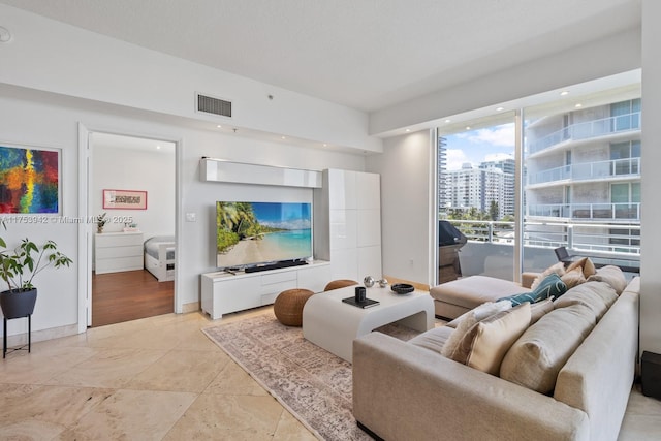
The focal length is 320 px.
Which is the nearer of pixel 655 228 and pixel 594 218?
pixel 655 228

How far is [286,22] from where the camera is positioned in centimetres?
285

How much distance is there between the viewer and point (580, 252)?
3.66 meters

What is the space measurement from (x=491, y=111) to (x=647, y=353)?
3.09 meters

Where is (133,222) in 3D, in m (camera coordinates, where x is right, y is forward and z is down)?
(-4.34, 7.00, 0.05)

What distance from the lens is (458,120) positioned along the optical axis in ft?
14.8

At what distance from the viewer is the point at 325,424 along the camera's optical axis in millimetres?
1901

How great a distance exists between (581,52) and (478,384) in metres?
3.62

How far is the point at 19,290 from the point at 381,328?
3458 mm

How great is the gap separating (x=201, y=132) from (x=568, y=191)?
14.8 feet

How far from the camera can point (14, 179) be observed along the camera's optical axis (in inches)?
117

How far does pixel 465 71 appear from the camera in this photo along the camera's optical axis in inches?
151

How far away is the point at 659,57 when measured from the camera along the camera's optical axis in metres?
2.04

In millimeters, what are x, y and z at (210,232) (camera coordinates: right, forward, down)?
(-1579, 4168, 163)

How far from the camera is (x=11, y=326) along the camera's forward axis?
9.61 ft

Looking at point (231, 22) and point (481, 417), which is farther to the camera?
point (231, 22)

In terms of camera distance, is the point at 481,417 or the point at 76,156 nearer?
the point at 481,417

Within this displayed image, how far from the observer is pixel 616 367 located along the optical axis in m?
1.45

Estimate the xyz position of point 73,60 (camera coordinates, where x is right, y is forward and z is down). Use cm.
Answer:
(-238, 294, -148)

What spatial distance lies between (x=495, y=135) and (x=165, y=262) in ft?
18.7

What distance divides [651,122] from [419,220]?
320cm

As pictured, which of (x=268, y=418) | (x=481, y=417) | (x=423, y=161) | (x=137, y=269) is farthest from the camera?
(x=137, y=269)

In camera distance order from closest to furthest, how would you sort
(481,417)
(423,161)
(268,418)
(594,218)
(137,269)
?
(481,417) < (268,418) < (594,218) < (423,161) < (137,269)
